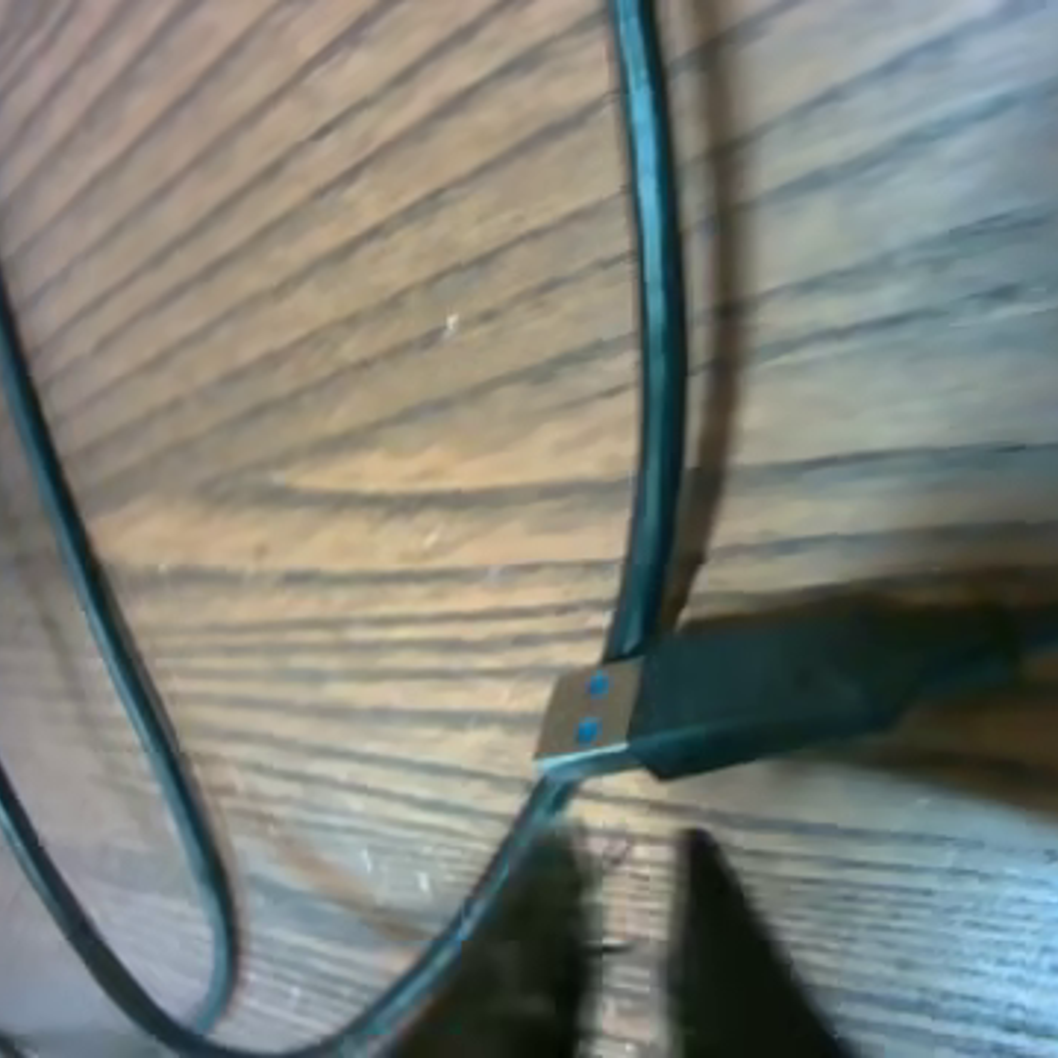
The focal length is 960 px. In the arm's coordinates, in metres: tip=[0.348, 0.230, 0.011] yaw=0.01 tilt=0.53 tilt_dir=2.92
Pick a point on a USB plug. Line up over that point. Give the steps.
USB plug: at (739, 700)
Going straight down, the gripper lands at: (729, 774)
Error right in the image ≈ 0.008 m
Error up in the image ≈ 0.019 m
Image right, in the arm's axes = (cos(yaw), sin(yaw)) = (cos(0.01), sin(0.01)) = (1.000, 0.010)
Image up, in the arm's axes = (-sin(yaw), cos(yaw)) = (-0.010, 1.000)
Move = error right * image right + error up * image up = 0.008 * (1.000, 0.010) + 0.019 * (-0.010, 1.000) = (0.008, 0.019) m
Goal = tip + move = (0.348, 0.230) + (0.008, 0.019) = (0.356, 0.249) m
Distance to move = sqrt(0.008^2 + 0.019^2) = 0.021 m
Already lined up (within 0.02 m)? 0.021 >= 0.02, so no
